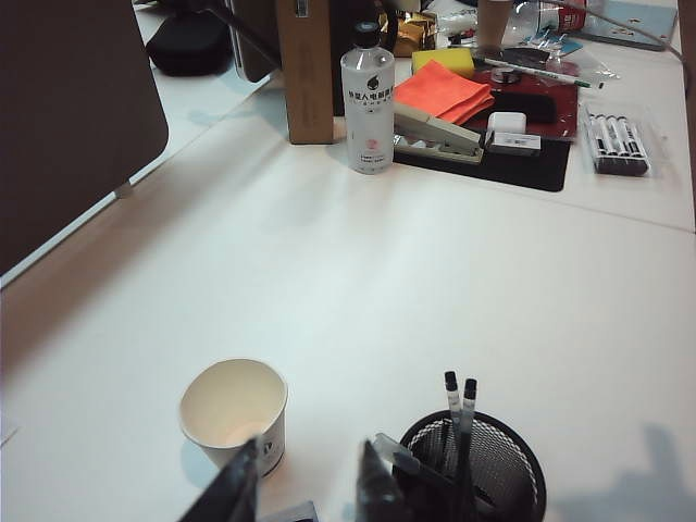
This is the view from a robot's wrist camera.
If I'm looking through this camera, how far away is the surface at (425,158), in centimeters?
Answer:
72.6 centimeters
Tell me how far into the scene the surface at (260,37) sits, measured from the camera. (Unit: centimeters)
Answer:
70.1 centimeters
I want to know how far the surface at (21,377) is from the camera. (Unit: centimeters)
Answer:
46.9 centimeters
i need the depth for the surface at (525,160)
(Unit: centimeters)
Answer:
71.6 centimeters
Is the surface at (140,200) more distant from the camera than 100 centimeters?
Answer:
no
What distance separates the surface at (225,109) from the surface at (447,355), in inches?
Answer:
23.6 inches
